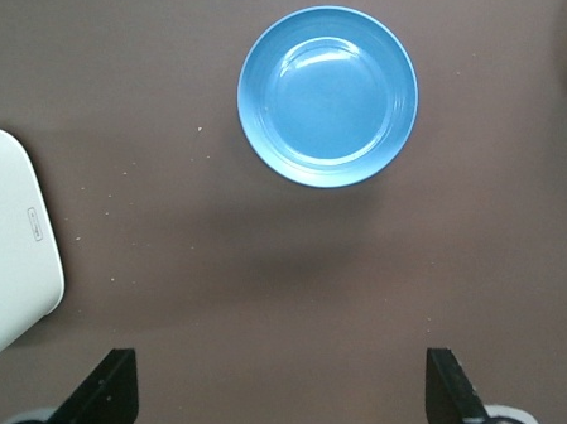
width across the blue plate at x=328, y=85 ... 19.7 centimetres
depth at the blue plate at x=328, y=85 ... 55.3 centimetres
